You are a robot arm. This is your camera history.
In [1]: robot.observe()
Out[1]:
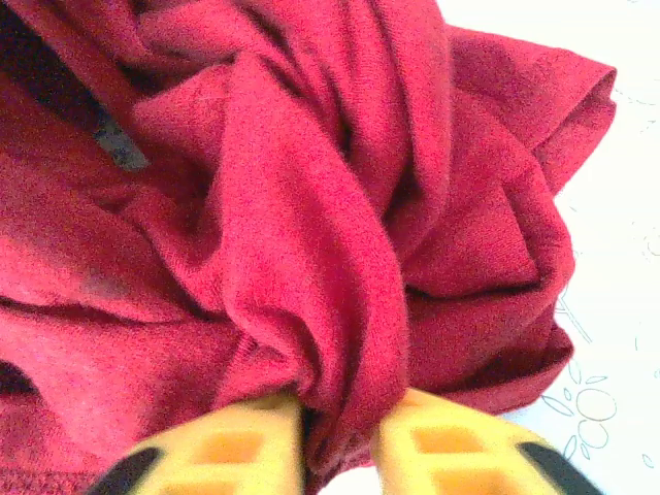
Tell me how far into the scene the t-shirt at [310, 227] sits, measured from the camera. 7.7 centimetres
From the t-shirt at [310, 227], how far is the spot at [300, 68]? 3.9 centimetres
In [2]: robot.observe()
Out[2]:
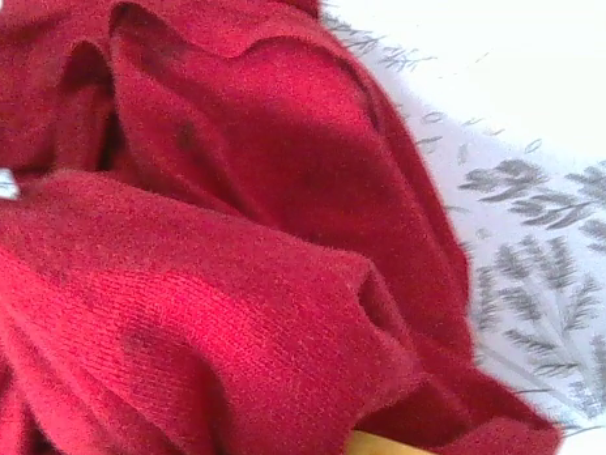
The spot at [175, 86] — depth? 20.9 centimetres
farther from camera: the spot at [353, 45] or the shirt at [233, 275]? The spot at [353, 45]
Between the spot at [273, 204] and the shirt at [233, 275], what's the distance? 11.6 centimetres
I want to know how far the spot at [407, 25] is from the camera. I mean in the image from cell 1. 8.4 centimetres
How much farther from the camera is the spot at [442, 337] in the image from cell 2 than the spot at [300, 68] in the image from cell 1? 8.5 centimetres
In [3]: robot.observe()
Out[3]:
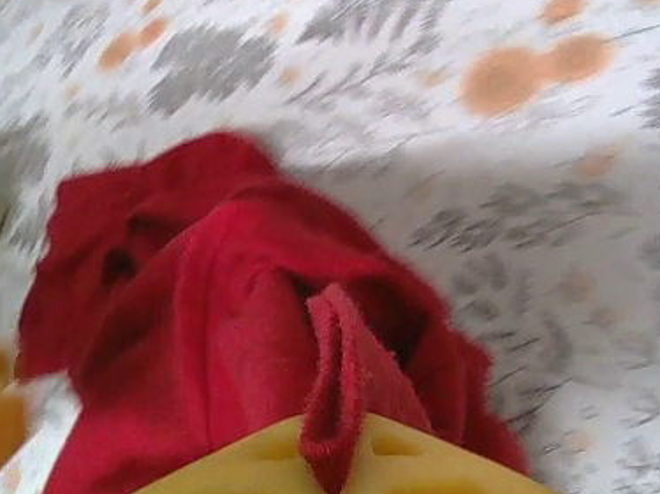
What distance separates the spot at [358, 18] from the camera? 45.7 centimetres
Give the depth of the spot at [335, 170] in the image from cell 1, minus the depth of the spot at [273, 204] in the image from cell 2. -11.4 centimetres
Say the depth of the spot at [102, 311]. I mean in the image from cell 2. 7.0 centimetres
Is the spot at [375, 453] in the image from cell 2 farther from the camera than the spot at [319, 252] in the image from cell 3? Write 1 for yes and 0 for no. 0
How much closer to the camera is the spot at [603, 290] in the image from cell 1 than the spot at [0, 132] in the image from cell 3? 48.4 centimetres
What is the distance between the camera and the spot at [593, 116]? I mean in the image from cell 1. 15.9 centimetres
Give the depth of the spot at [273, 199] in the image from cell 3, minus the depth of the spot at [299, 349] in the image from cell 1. 27.5 centimetres
